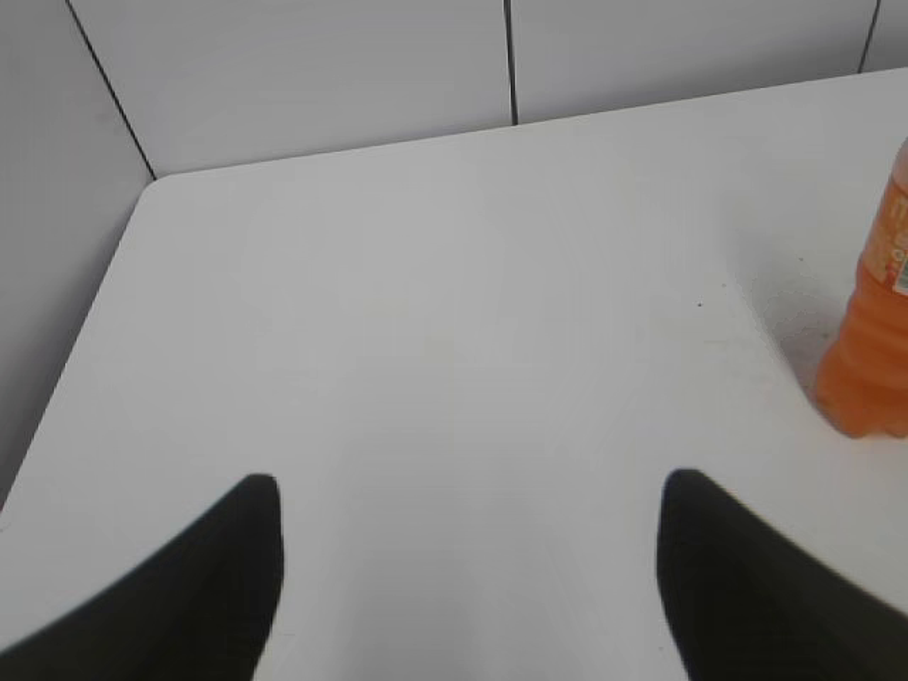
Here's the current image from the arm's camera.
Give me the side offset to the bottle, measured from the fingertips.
right 20.8 cm
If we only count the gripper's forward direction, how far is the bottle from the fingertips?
23.4 cm
